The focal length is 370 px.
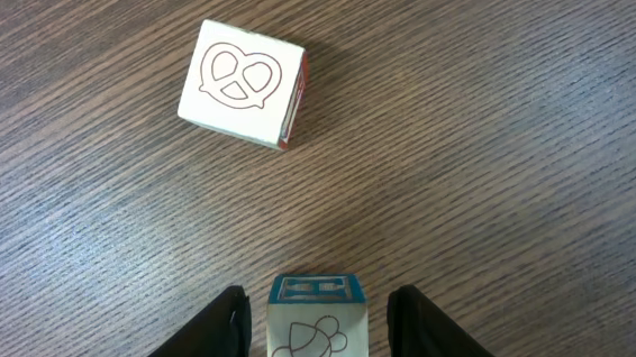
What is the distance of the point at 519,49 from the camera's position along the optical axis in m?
0.136

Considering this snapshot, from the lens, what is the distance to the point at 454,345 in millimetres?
63

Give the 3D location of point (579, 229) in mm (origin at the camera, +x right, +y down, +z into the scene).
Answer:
(99, 19, 136)

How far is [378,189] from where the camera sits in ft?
0.446

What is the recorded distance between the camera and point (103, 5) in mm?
136

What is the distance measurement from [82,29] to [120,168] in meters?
0.054

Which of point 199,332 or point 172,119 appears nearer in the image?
point 199,332

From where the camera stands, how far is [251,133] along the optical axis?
10.5cm

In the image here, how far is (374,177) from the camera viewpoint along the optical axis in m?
0.136

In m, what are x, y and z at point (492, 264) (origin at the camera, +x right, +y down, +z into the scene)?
(0.066, 0.032, 0.136)

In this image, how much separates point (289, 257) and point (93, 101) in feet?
0.307

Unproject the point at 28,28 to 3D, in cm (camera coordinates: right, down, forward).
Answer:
(-10.8, -5.6, 13.7)

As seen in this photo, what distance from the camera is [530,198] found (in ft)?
0.446

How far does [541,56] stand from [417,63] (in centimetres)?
4.8

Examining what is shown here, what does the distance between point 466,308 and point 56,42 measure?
7.23 inches

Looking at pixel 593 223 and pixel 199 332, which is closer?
pixel 199 332

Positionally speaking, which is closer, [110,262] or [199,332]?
[199,332]

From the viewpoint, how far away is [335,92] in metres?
0.136

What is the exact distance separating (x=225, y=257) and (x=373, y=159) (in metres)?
0.066

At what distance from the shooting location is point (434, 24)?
13.7cm

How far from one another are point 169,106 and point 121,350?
0.094 m
